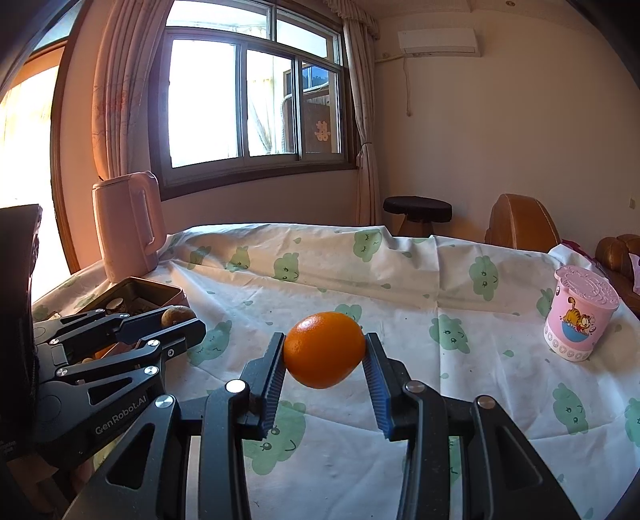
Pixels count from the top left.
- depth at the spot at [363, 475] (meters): 0.118
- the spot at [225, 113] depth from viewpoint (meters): 1.191
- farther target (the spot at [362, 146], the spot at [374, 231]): spot at [362, 146]
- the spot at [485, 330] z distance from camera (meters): 0.234
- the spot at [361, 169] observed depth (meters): 2.147
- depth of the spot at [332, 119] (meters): 1.953
